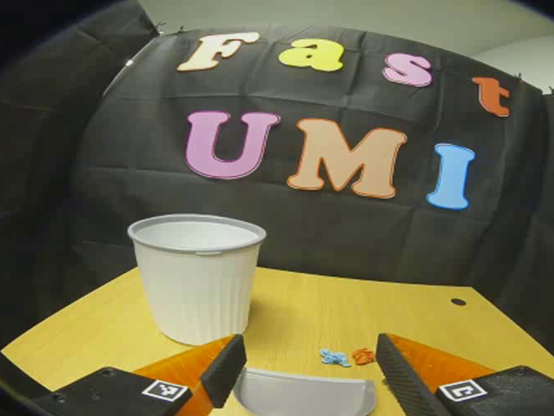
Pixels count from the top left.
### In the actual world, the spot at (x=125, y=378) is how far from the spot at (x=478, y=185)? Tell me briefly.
They're about 84.6 cm apart.

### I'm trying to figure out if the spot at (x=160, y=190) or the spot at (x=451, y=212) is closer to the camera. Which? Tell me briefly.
the spot at (x=451, y=212)

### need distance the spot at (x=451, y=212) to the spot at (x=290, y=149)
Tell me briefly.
48.8 cm

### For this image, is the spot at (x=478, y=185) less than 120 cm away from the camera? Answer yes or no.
yes

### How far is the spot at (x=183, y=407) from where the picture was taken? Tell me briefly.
Its depth is about 6.0 cm.

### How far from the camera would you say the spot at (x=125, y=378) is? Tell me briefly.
Maybe 6.6 cm.

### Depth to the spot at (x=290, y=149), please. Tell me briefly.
66.9 cm.

